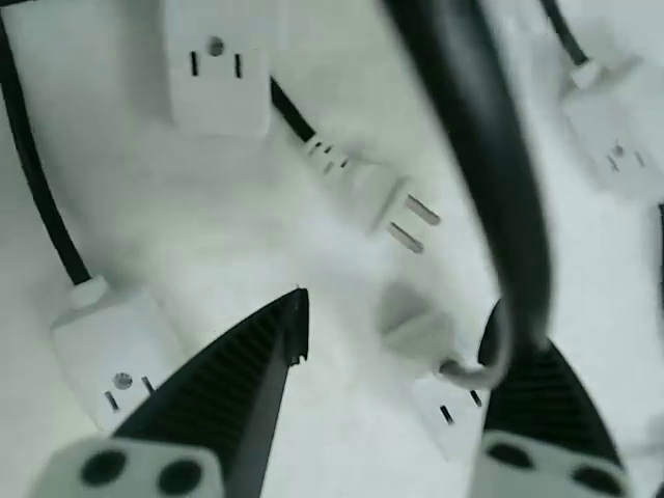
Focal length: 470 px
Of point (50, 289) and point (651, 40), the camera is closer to point (50, 289).
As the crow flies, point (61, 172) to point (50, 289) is 1.5 in.
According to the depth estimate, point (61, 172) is 5.9 in from the camera.
